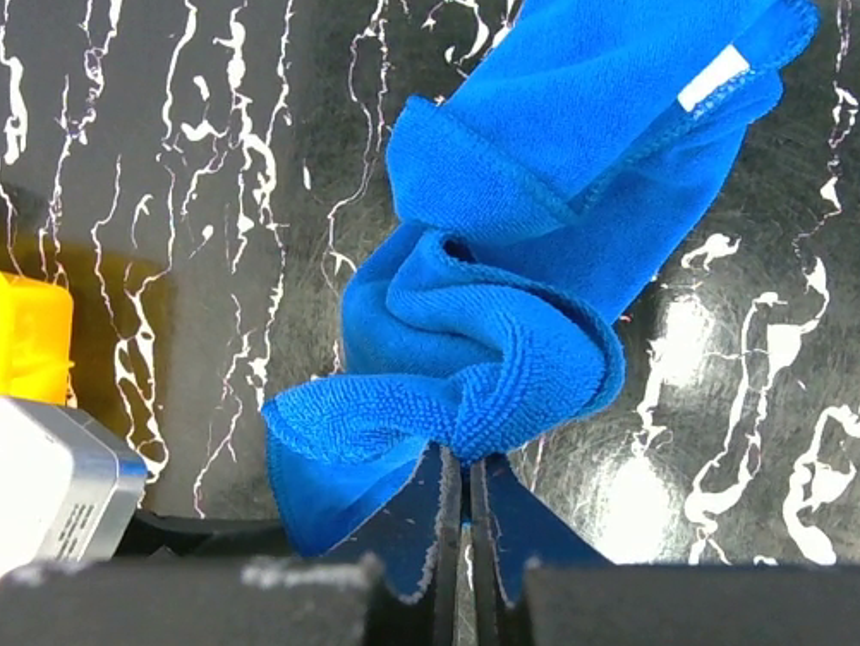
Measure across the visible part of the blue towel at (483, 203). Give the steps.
Actual span ≈ 9.6 cm
Edge pixels: (388, 151), (639, 289)
Span in pixels = √((639 - 388)² + (289 - 151)²) = 286 px
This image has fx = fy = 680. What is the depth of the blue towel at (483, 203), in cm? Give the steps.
Depth = focal length · actual span / span in pixels = 680 · 9.6 / 286 = 22.8 cm
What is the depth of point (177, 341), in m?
0.34
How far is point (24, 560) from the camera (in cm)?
15.0
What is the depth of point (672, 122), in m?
0.21
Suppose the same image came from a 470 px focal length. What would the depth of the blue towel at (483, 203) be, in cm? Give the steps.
Depth = focal length · actual span / span in pixels = 470 · 9.6 / 286 = 15.8 cm
